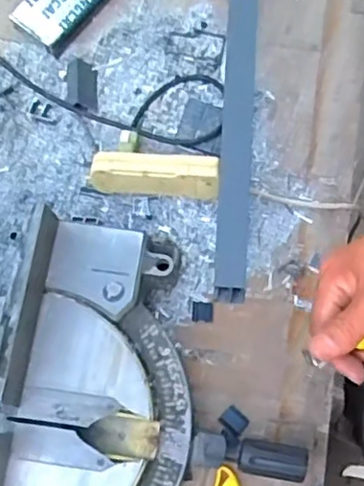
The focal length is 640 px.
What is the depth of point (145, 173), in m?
0.811
